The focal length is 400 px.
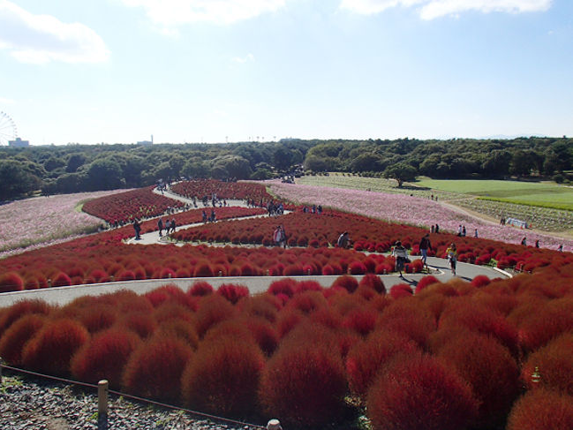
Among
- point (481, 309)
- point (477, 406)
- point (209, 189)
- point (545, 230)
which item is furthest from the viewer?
point (209, 189)

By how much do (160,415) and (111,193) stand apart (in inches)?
2954

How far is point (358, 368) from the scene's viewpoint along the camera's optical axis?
234 inches

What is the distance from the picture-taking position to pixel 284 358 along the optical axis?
5.74m

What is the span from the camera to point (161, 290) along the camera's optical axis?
11292 mm

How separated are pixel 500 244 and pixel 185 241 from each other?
22.0m

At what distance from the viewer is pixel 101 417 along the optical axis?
572 centimetres

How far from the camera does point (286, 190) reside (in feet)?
211

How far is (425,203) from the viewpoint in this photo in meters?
52.2

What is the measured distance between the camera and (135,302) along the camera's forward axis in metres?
9.71

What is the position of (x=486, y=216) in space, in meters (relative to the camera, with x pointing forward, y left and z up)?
(54.28, -27.07, -0.25)

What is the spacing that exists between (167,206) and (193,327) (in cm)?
4766

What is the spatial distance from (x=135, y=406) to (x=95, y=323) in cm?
285

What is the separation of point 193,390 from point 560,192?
263ft

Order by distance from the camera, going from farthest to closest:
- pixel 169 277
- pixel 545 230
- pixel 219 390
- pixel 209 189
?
pixel 209 189, pixel 545 230, pixel 169 277, pixel 219 390

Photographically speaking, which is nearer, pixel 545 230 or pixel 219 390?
pixel 219 390

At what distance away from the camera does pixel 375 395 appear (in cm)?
495

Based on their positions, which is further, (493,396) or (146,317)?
(146,317)

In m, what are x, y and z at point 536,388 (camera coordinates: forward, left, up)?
(5.13, -3.19, -2.21)

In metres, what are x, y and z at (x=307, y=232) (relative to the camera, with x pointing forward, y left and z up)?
(29.25, -1.54, -1.29)

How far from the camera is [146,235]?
113ft

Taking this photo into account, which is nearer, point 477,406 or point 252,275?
point 477,406

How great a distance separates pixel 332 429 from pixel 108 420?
10.5 feet
